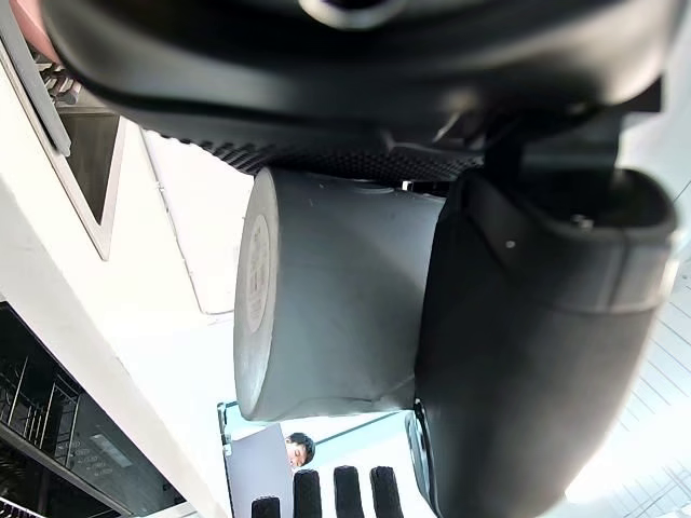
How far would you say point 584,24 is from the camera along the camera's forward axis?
0.037 m

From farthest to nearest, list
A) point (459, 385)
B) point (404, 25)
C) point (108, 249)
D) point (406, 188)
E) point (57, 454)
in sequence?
point (57, 454) → point (108, 249) → point (406, 188) → point (459, 385) → point (404, 25)

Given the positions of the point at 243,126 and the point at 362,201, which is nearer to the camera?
the point at 243,126

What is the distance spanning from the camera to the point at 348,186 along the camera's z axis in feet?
0.259

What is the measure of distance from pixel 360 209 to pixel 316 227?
0.012 m

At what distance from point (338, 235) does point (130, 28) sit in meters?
0.046

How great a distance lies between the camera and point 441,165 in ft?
0.217

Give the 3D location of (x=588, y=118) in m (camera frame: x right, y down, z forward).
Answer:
(0.031, -0.022, 0.044)

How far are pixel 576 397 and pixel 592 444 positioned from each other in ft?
0.037

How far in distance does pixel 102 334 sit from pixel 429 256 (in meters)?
0.313

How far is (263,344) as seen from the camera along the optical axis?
0.072 metres

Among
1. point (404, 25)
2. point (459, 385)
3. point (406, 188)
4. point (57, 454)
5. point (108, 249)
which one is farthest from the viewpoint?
point (57, 454)

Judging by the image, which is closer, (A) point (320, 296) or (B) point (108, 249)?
(A) point (320, 296)

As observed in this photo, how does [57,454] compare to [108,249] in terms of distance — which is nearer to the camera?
[108,249]

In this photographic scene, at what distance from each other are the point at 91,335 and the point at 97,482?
0.382 m

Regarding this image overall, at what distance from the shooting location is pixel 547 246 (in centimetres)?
4.4

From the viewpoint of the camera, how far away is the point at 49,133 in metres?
0.236

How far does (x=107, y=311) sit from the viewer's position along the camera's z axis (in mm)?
293

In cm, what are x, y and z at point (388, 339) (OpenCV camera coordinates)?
(0.6, 1.5, 7.4)

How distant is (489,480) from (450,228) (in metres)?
0.048

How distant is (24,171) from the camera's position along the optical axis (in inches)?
7.91

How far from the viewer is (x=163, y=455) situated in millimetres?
429

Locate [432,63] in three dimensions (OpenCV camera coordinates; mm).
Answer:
(9, -27, 42)
